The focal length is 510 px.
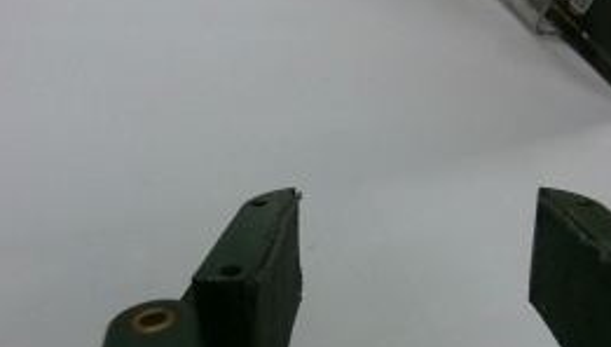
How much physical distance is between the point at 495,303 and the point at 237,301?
0.12 metres

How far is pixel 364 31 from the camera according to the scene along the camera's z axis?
284 mm

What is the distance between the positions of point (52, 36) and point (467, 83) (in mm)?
194

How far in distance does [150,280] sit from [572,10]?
0.31 m

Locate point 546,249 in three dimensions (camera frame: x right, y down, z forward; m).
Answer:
(0.046, 0.014, 0.091)

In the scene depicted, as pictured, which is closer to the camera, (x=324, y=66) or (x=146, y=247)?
(x=146, y=247)

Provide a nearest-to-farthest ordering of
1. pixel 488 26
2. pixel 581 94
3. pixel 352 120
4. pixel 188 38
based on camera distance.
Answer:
pixel 352 120
pixel 188 38
pixel 581 94
pixel 488 26

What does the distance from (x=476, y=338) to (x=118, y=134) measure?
0.475 feet

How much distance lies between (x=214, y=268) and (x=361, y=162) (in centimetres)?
13.6

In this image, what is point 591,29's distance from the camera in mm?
301

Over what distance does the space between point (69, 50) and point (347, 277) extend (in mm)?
154

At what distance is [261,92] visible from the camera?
228 mm

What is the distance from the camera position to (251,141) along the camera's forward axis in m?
0.20

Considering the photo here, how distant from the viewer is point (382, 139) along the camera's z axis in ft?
0.72

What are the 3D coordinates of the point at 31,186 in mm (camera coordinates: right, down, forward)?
(-86, 4, 175)

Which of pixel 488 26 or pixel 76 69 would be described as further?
pixel 488 26

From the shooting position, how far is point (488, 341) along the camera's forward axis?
0.509 feet

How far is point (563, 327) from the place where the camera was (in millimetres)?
84

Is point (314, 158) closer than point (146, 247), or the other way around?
point (146, 247)

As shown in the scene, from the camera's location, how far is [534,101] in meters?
0.26

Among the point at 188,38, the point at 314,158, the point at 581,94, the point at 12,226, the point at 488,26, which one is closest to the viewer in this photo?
the point at 12,226

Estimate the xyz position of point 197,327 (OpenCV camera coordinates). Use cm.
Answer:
(-1.4, 2.0, 6.8)

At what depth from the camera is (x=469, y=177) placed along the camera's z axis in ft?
0.69
